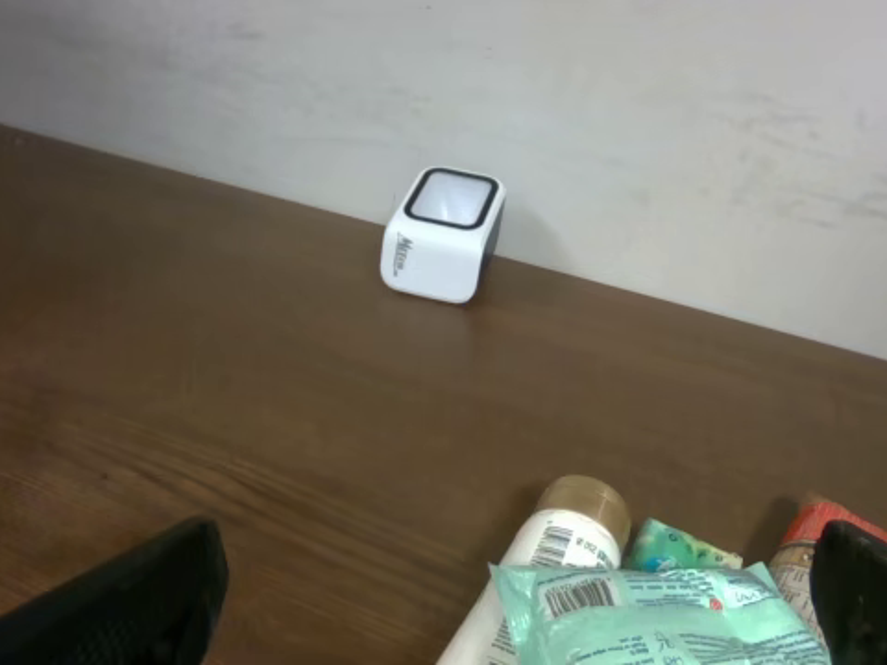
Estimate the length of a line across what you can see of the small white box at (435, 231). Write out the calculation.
True size ≈ 9.6 cm
Opposite edges: (390, 220), (494, 246)
Apparent size = sqrt((494 - 390)^2 + (246 - 220)^2) = 107 px
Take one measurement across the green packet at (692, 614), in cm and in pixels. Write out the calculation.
True size ≈ 11.2 cm
Opposite edges: (505, 614), (795, 614)
Apparent size = 795 - 505 = 290 px
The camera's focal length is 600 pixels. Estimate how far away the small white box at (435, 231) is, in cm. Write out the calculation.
Distance = focal length * true size / apparent size = 600 * 9.6 / 107 = 53.8 cm
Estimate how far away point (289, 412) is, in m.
0.384
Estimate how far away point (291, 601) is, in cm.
27.0
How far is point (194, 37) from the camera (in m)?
0.674
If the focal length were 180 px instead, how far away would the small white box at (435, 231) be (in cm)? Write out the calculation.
Distance = focal length * true size / apparent size = 180 * 9.6 / 107 = 16.1 cm
